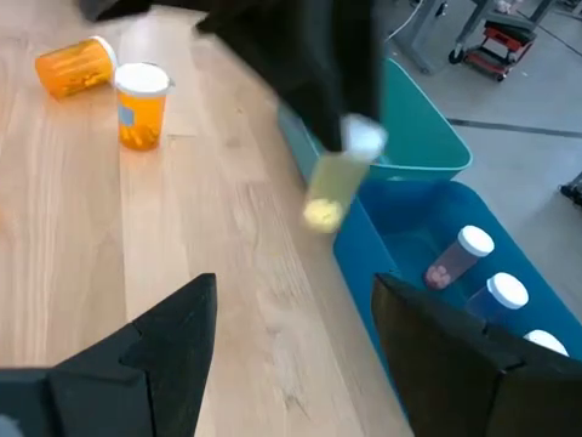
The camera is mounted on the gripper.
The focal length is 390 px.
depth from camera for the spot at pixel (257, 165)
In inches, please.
15.5 inches.

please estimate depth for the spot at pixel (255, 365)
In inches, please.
10.2 inches.

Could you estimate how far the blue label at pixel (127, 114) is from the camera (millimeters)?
327 millimeters.

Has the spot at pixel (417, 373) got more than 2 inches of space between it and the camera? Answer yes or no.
Yes.

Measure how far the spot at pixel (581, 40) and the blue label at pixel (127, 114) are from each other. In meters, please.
5.497 meters.

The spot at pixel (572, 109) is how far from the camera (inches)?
133.2 inches.

